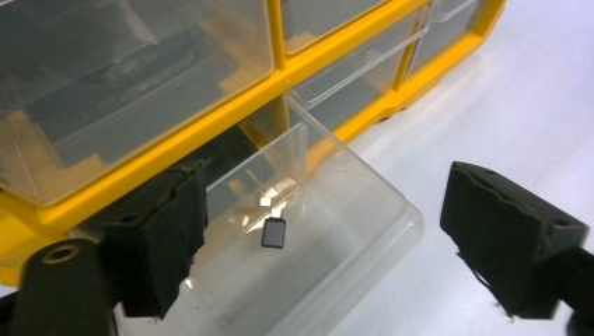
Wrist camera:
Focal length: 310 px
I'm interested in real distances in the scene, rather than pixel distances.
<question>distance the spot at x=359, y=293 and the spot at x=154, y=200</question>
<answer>8 centimetres.</answer>
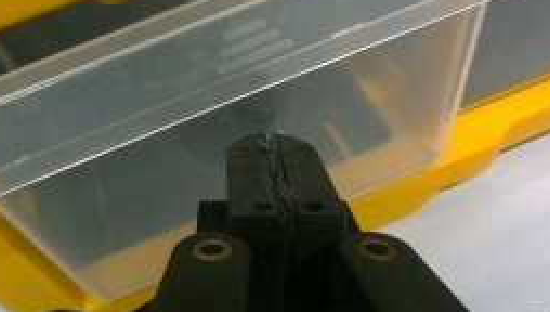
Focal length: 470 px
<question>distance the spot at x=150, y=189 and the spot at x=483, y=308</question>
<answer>11 centimetres.</answer>
